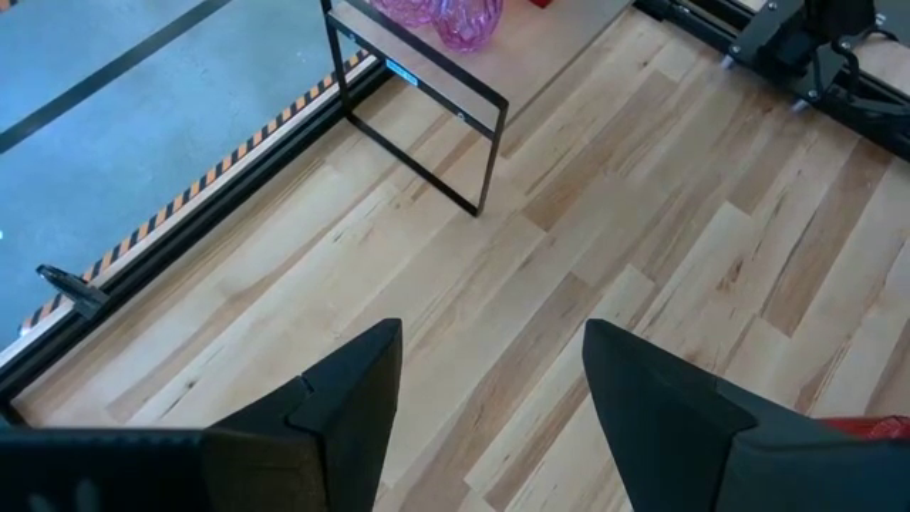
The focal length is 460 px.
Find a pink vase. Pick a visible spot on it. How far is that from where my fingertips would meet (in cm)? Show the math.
Where the fingertips would meet: at (500, 340), depth ≈ 11.0 cm
Pink vase: at (462, 36), depth ≈ 38.8 cm
Forward = object depth − fingertip depth = 38.8 − 11.0 = 27.8 cm
Right of the fingertips ≈ -0.6 cm
Down from the fingertips ≈ -20.8 cm
Distance = √(forward² + right² + down²) = √(27.8² + (-0.6)² + (-20.8)²) = 34.7 cm
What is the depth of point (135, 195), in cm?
143.8
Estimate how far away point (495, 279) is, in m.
0.488
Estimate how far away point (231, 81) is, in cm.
161.4
